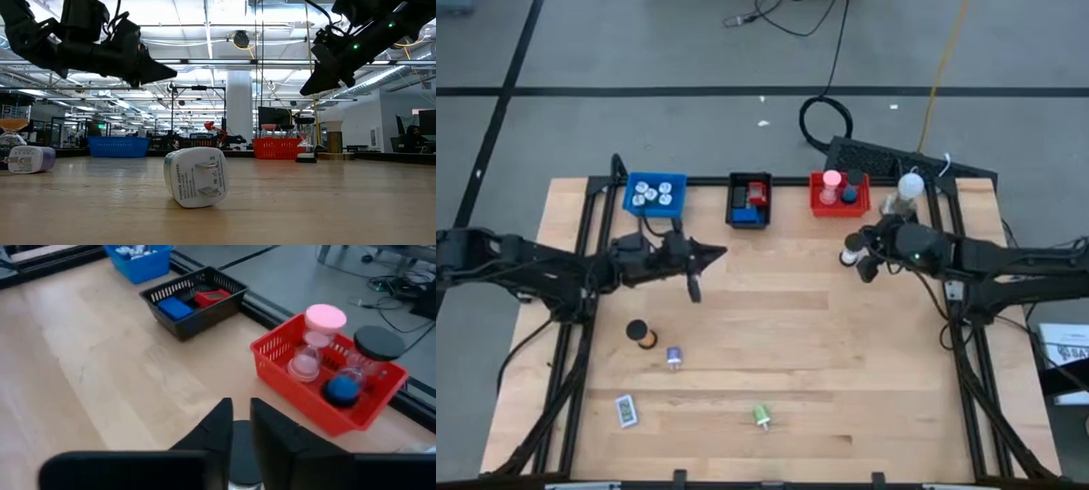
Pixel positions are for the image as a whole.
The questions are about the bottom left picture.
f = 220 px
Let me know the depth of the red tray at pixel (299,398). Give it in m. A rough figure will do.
0.27 m
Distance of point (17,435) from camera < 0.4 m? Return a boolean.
True
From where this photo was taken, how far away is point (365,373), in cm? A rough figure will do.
24 cm
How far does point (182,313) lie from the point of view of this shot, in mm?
368 mm
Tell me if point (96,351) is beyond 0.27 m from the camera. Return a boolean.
True
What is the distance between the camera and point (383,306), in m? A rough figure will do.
1.86 m
